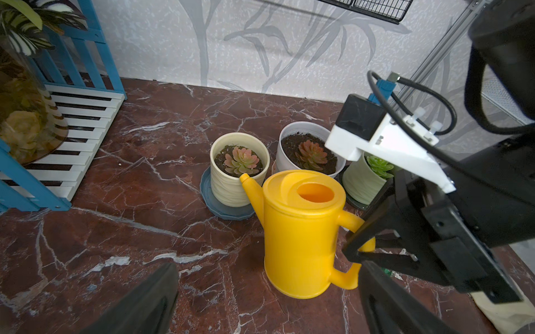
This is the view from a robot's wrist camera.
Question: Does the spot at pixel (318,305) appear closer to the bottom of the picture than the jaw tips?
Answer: yes

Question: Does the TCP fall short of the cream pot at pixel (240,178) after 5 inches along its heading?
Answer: yes

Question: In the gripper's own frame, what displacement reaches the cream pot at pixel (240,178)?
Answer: 1.6 inches left / 2.3 inches down / 7.3 inches forward

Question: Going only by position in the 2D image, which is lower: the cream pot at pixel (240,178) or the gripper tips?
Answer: the gripper tips

